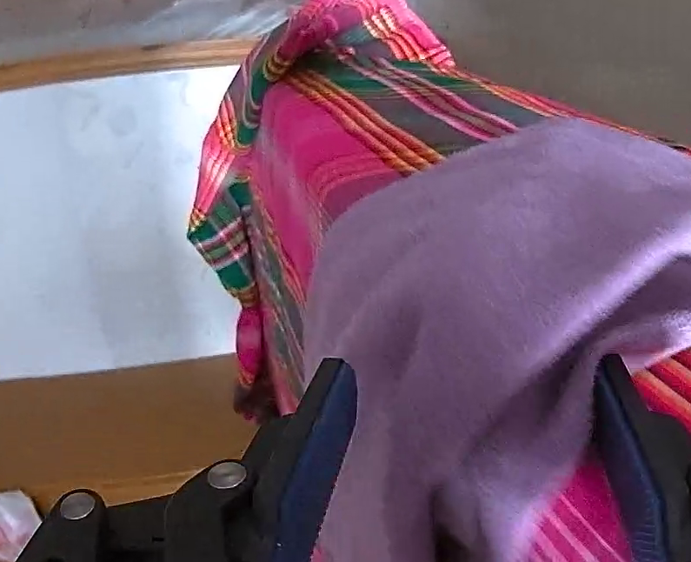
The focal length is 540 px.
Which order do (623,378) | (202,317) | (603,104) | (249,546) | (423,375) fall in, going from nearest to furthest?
(249,546) → (623,378) → (423,375) → (603,104) → (202,317)

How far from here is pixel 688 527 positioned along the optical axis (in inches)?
2.56

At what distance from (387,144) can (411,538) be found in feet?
0.662

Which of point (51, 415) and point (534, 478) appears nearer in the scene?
point (534, 478)

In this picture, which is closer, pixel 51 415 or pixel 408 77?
pixel 408 77

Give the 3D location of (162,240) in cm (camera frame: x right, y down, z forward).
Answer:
(-63.7, -12.4, 176.8)

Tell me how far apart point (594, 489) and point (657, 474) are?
0.080 feet

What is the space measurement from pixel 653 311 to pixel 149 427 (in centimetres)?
171.6

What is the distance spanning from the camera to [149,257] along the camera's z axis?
1.783 metres

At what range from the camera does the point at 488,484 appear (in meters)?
0.108

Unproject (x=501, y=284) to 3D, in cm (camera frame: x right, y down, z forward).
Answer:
(3.6, 0.1, 12.2)

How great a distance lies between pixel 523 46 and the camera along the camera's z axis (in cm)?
124.4

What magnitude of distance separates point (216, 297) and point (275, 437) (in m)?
1.854

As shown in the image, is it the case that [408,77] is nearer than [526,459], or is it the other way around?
[526,459]

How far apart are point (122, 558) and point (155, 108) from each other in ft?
5.629

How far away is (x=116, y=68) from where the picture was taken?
150.7 cm

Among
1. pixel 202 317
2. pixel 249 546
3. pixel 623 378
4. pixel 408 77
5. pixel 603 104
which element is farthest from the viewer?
pixel 202 317

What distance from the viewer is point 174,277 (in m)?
1.832

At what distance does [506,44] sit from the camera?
132.3cm

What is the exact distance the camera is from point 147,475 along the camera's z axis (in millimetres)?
1412

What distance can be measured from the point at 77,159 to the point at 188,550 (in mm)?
1807

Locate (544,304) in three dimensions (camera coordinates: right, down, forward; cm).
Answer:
(4.4, 0.6, 11.3)

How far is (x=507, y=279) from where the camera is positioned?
0.401 ft
